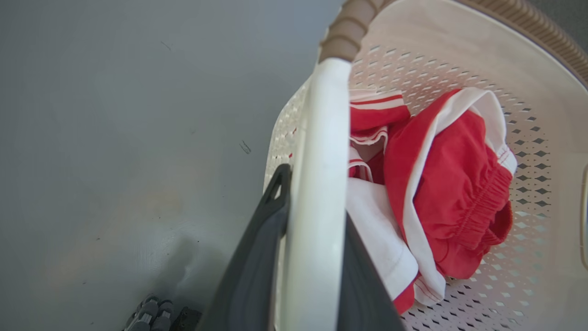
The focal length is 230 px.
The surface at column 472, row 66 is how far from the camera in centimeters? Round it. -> In camera coordinates, the surface at column 472, row 66 has a depth of 16 cm.
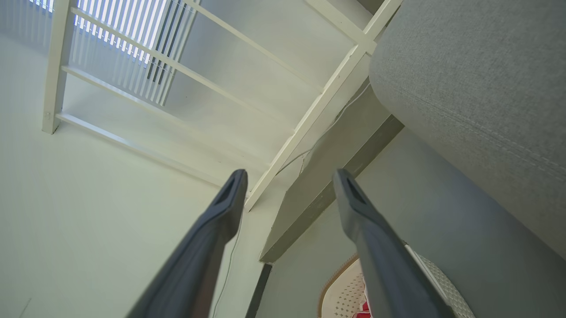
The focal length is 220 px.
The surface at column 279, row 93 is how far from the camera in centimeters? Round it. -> In camera coordinates, the surface at column 279, row 93 has a depth of 100 cm.
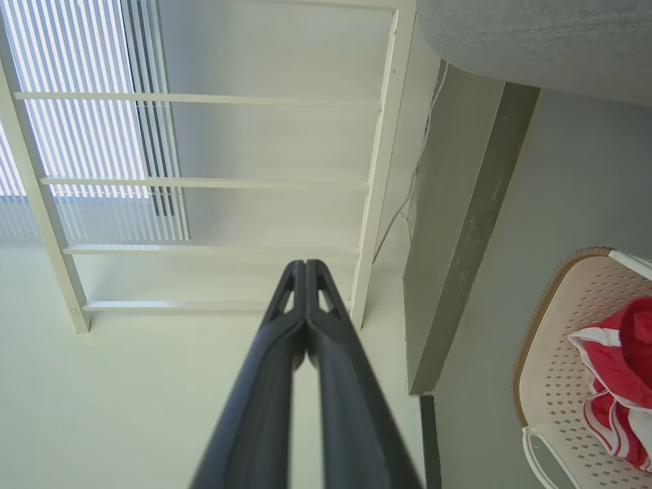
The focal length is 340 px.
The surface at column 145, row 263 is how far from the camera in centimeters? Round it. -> In camera coordinates, the surface at column 145, row 263 has a depth of 101 cm.
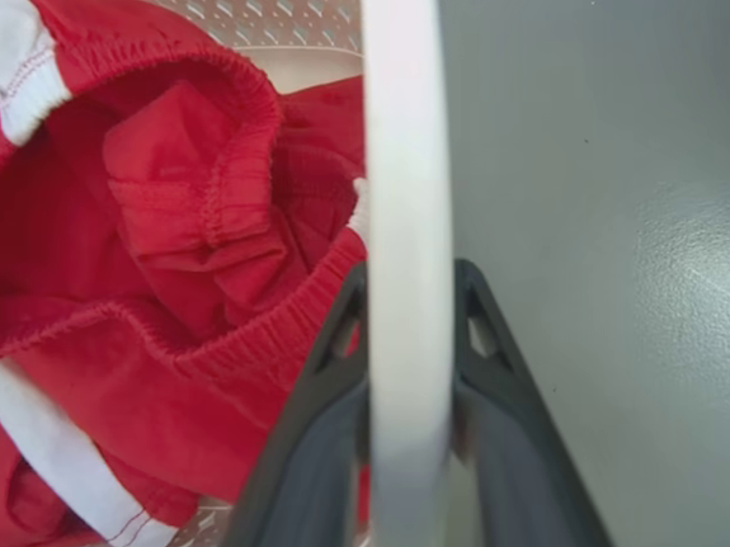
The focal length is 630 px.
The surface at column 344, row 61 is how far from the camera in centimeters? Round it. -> In camera coordinates, the surface at column 344, row 61 has a depth of 23 cm.
